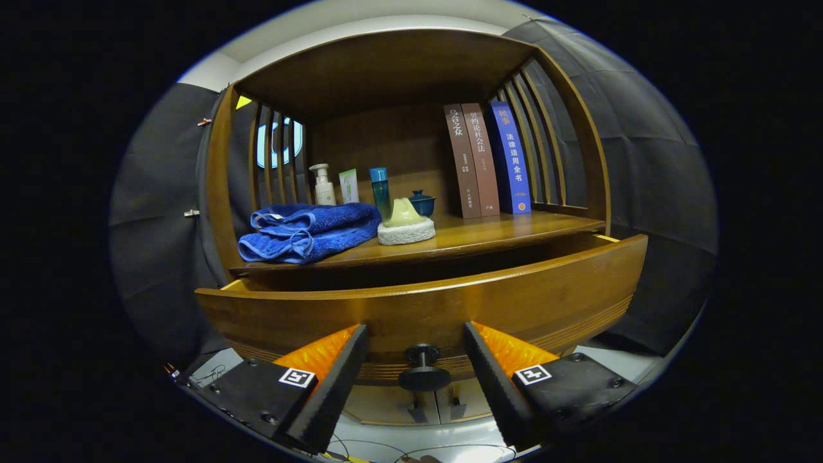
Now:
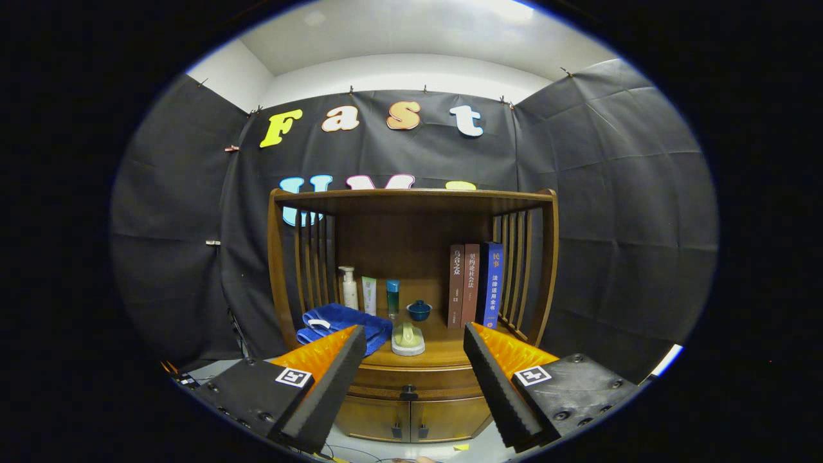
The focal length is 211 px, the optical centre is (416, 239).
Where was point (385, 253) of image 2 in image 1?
[366, 149]
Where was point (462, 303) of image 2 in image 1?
[476, 174]
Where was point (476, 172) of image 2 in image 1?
hidden
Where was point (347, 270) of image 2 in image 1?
[319, 168]
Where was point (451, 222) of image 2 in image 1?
[440, 108]
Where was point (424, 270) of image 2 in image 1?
[418, 162]
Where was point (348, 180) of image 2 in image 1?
hidden
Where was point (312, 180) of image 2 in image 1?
hidden
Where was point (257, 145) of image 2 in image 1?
[230, 112]
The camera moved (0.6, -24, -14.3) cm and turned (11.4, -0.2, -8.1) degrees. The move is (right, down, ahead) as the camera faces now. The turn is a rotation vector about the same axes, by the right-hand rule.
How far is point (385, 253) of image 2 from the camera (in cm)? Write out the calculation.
In image 1: (366, 149)
Lens distortion: too large to triangulate
Depth ≈ 70.0 cm
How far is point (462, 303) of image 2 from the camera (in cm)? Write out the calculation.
In image 1: (476, 174)
Lens distortion: too large to triangulate
Depth ≈ 53.2 cm
